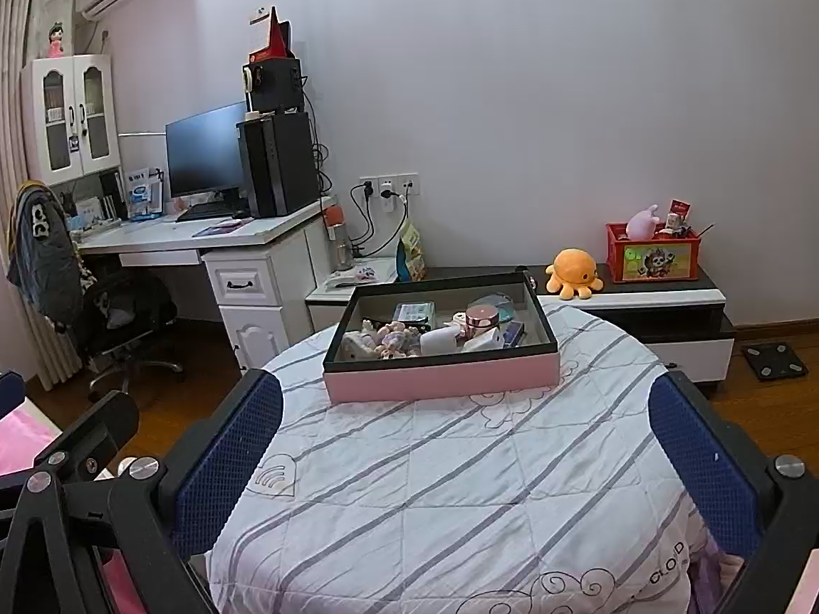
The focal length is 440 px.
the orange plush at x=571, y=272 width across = 0.16 m
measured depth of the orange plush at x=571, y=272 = 1.43 m
